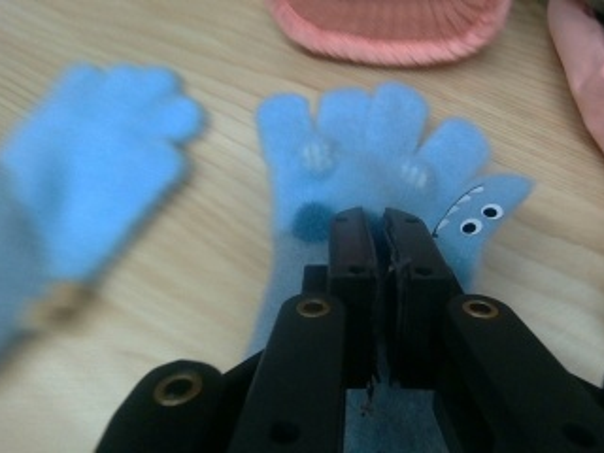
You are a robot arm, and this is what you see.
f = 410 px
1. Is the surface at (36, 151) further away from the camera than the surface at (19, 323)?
Yes
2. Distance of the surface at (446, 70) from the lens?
0.17 meters
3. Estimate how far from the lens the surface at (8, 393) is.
0.14 meters
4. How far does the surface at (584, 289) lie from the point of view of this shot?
0.13 meters
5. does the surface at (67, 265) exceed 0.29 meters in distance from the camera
No
